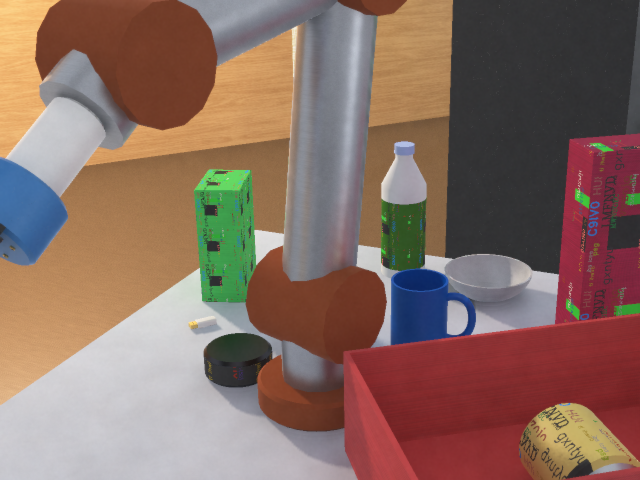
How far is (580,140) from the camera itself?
3.562 ft

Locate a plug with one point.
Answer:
[203,322]

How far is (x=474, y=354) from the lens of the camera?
980 mm

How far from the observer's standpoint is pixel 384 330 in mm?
1253

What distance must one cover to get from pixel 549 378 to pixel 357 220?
274 mm

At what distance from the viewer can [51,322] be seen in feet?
8.720

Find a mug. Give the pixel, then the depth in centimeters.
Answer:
[423,307], 113.5 centimeters

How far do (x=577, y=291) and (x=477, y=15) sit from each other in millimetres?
1209

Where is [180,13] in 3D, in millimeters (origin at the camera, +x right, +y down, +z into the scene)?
(-116, -189, 768)

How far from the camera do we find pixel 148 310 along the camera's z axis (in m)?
1.328

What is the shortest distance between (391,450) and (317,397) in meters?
0.239

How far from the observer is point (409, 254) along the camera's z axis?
1394 millimetres

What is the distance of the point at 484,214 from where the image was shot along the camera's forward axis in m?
2.328

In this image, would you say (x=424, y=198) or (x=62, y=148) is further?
(x=424, y=198)

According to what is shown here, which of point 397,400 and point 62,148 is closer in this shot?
point 62,148

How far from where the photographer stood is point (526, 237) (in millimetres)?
2302

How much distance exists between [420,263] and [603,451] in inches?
24.11

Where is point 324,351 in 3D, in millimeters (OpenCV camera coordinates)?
(5, 119, 982)

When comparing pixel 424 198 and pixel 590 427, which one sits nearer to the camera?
pixel 590 427
